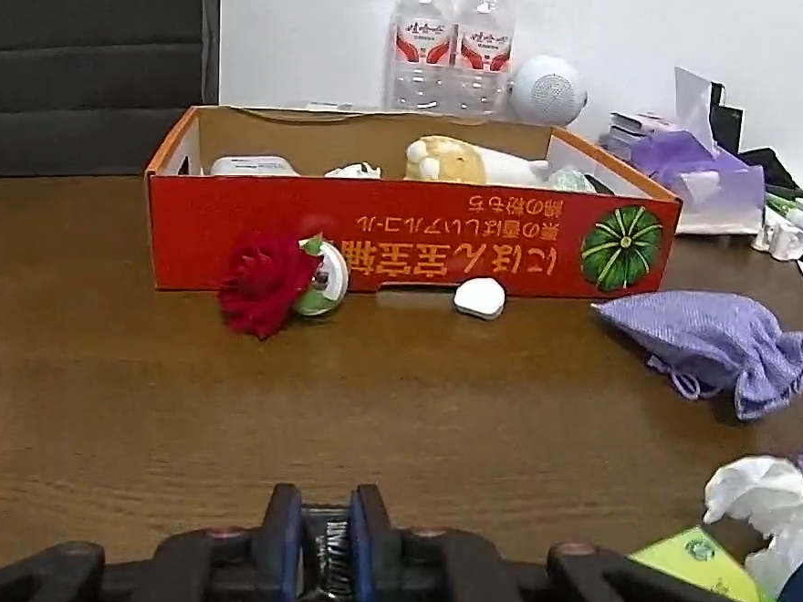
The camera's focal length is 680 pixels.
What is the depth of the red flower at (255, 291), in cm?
35.5
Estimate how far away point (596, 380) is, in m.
0.326
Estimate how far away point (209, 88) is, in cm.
61.8
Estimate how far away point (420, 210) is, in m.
0.375
